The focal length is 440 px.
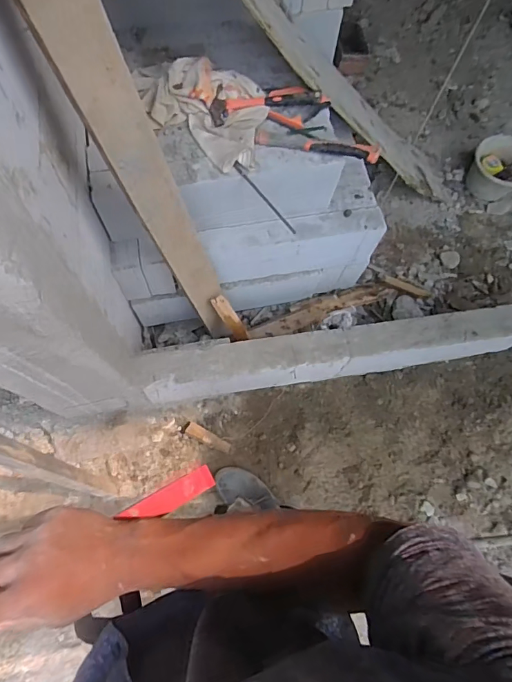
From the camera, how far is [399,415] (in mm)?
1489

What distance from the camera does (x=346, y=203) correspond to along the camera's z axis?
48.28 inches

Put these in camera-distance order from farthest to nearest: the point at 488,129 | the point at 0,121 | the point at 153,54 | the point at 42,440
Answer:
the point at 488,129
the point at 42,440
the point at 153,54
the point at 0,121

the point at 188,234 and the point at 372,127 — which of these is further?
the point at 372,127

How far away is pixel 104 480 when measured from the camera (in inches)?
53.04

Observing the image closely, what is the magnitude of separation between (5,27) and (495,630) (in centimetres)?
82.2

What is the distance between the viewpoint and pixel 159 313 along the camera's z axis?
1.450m

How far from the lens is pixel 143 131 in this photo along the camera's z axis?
2.303 ft

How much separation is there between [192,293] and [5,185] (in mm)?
659

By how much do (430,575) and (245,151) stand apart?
2.937ft

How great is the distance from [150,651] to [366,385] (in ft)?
3.953

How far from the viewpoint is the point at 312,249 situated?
4.060 ft

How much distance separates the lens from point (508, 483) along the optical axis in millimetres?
1448

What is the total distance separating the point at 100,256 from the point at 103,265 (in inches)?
1.17

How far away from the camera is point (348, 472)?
143.5cm

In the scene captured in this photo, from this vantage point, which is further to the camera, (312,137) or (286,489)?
(286,489)

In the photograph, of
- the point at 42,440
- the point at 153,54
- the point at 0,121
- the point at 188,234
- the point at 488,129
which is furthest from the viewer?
the point at 488,129

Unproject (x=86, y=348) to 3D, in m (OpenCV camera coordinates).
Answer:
(-0.329, 0.014, 0.837)

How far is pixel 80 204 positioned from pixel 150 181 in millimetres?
201

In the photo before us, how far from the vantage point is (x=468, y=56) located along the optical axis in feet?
7.023

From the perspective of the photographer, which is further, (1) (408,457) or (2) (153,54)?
(1) (408,457)

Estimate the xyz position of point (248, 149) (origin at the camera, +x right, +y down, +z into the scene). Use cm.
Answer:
(-1.7, -44.2, 97.9)

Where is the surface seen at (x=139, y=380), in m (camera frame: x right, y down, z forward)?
(-0.323, 0.106, 1.199)
